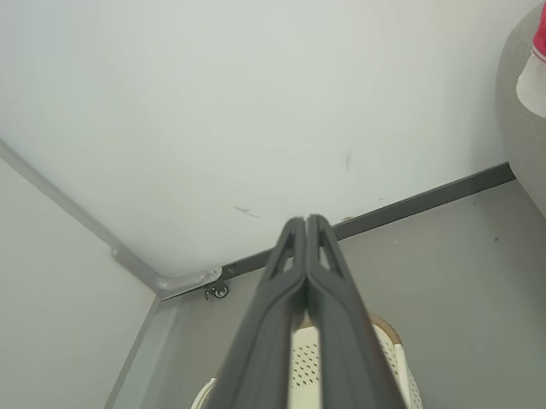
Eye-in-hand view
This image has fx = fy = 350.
From the viewpoint, pixel column 319, row 199 is farther than pixel column 455, row 359 by approximately 24.5 centimeters.
From the viewpoint, pixel column 151, row 362 is farther than pixel column 277, row 125 by approximately 20.3 centimeters.
From the viewpoint, pixel column 150, row 68 is farther than pixel column 467, row 17 by approximately 11.6 centimeters.
Along the camera's viewing axis, pixel column 248, row 118 is 62.2 centimeters out.
Pixel column 277, row 125 and pixel column 248, row 118 are 5.4 centimeters apart.
In the real scene, pixel column 467, row 17 and pixel column 455, row 359 are separated by 47.7 centimeters, point to point.
A straight line from pixel column 319, row 199 to pixel column 151, row 362 would be 55.3 centimeters long.
